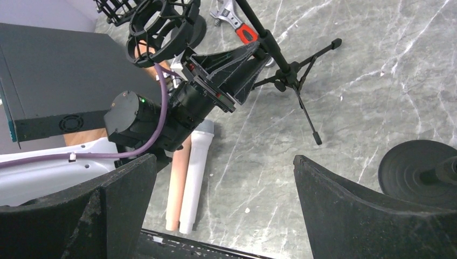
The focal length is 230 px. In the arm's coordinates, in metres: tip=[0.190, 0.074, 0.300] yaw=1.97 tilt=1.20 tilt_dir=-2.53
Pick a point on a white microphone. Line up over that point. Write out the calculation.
White microphone: at (202, 135)
Going straight down, the gripper lands at: (312, 181)
Offset right in the image ≈ -0.199 m
Offset up in the image ≈ 0.092 m
Image right, in the arm's axes = (cos(yaw), sin(yaw)) = (cos(1.97), sin(1.97)) = (-0.389, 0.921)
Image up, in the arm's axes = (-sin(yaw), cos(yaw)) = (-0.921, -0.389)
Move = offset right × image right + offset up × image up = -0.199 × (-0.389, 0.921) + 0.092 × (-0.921, -0.389) = (-0.007, -0.219) m
Target = tip + move = (0.190, 0.074) + (-0.007, -0.219) = (0.183, -0.145) m
Length of the move = √((-0.007)² + (-0.219)²) = 0.219 m
Lined up before moving (within 0.02 m)? 0.219 ≥ 0.02, so no
